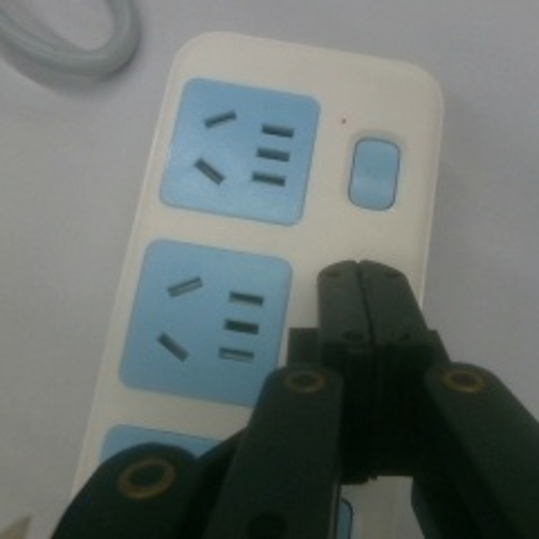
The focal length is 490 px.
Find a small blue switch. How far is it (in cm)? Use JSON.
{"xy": [376, 171], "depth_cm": 12.0}
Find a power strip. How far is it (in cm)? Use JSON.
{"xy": [288, 185], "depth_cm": 11.8}
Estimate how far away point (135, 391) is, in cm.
10.7
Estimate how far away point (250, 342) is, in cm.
11.0
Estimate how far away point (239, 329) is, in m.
0.11
